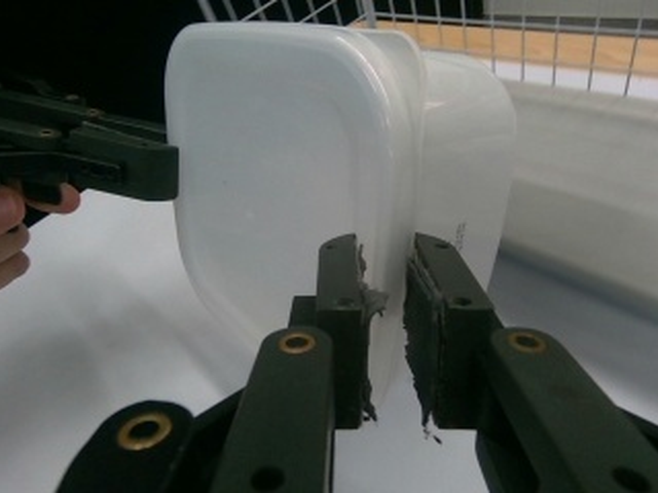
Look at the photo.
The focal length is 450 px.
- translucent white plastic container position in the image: [303, 173]
